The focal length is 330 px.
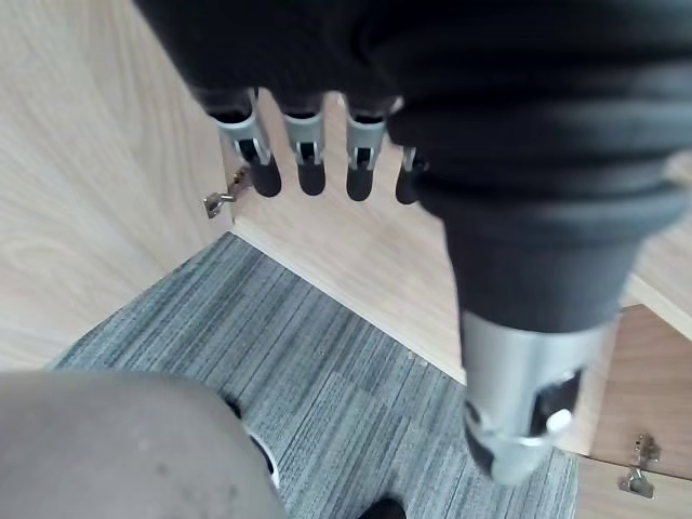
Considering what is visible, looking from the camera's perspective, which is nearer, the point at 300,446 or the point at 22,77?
the point at 22,77

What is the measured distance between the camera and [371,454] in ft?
1.915

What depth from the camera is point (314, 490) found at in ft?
1.782

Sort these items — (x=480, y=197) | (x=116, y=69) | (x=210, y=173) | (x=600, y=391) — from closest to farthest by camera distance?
1. (x=480, y=197)
2. (x=116, y=69)
3. (x=210, y=173)
4. (x=600, y=391)

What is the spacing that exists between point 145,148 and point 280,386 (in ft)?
1.414

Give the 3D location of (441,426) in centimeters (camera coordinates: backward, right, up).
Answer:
(-63.5, 16.9, -30.7)

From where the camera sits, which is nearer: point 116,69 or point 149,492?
point 149,492

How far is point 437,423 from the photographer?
0.634 meters

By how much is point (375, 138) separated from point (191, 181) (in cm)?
32.3

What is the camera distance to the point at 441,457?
0.617 m

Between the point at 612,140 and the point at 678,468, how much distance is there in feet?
2.432

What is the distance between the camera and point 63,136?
0.209 metres

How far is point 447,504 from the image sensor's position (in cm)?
59.6

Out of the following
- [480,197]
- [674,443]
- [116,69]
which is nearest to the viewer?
[480,197]

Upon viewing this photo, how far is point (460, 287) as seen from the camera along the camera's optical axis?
5.9cm

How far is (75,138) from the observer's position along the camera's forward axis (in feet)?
0.712

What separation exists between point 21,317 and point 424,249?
1.916 ft

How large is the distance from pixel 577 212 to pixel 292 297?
1.979ft

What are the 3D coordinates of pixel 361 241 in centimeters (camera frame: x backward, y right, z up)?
(-62.3, 1.3, 5.1)

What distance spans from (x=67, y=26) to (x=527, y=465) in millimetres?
262

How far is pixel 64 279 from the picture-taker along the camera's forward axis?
12.76 inches

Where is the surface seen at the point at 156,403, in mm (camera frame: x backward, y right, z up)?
(-125, -76, -52)

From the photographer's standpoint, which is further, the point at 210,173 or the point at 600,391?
the point at 600,391
